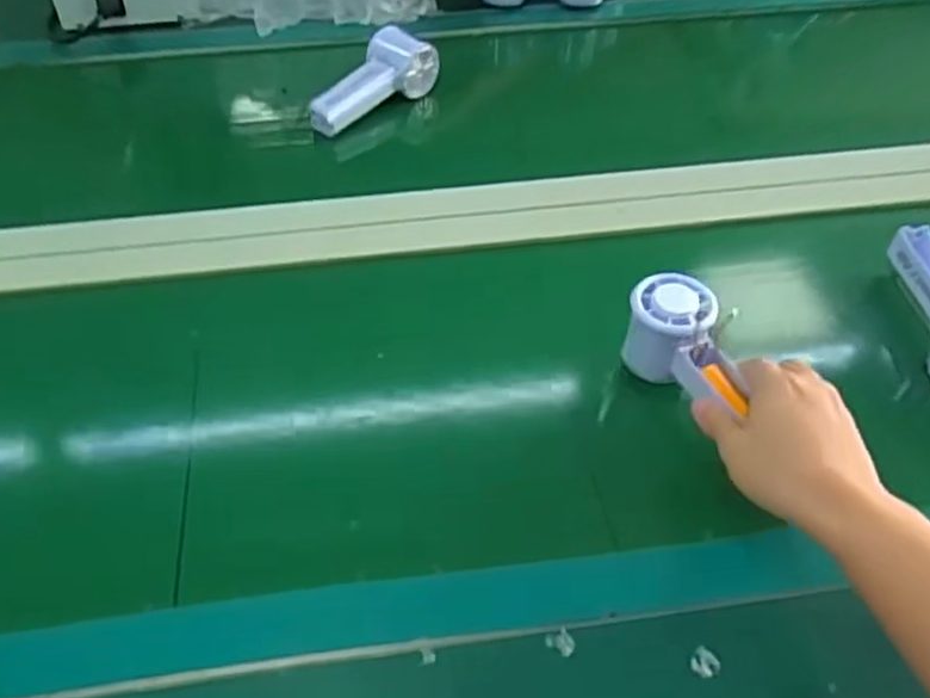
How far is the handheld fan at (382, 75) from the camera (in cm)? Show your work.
Edge pixels: (421, 39), (328, 138)
Real size ≈ 13.7 cm
Size in pixels = √((421 − 328)² + (138 − 39)²) = 136 px
Focal length ≈ 780 px
Depth = focal length × real size / size in pixels = 780 × 13.7 / 136 = 78.6 cm
